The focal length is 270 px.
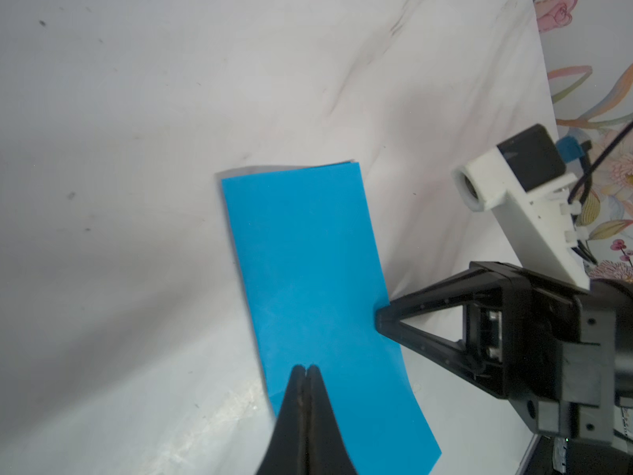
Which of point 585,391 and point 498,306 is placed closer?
point 585,391

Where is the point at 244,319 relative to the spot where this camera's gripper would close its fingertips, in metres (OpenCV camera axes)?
(-0.034, -0.008, 0.048)

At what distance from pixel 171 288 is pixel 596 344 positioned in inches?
7.74

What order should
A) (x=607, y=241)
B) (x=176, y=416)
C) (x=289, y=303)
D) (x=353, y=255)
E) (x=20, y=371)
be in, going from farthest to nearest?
(x=607, y=241) → (x=353, y=255) → (x=289, y=303) → (x=176, y=416) → (x=20, y=371)

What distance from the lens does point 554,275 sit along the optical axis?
0.524ft

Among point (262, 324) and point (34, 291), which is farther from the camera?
point (262, 324)

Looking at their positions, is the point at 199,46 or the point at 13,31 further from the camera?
the point at 199,46

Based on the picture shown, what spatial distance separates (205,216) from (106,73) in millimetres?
71

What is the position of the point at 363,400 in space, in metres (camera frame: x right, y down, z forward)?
(0.031, 0.103, 0.185)

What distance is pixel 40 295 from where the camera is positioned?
98 mm

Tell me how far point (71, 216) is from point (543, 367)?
0.230 metres

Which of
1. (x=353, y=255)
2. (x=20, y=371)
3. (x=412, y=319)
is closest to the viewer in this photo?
(x=20, y=371)

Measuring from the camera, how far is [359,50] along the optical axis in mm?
200

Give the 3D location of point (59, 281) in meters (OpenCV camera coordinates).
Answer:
(-0.102, 0.016, 0.101)

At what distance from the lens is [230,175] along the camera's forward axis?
0.141 m

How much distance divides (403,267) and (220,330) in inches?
5.68

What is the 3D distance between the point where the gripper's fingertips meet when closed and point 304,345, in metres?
0.069

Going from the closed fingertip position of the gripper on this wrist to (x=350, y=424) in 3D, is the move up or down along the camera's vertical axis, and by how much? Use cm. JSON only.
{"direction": "down", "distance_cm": 6.6}

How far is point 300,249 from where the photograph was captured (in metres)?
0.163

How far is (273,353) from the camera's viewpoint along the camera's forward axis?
0.495 ft

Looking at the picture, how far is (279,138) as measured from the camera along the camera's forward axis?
0.518 ft

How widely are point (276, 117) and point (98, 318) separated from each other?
0.130 meters

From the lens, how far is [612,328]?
124 millimetres

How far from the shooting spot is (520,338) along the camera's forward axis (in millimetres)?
155

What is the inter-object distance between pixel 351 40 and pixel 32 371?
0.813ft

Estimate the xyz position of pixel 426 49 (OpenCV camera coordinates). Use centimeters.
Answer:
(10.2, -16.4, 24.9)

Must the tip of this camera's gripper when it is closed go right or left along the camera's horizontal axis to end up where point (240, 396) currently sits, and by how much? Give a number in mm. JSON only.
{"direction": "left", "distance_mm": 35}
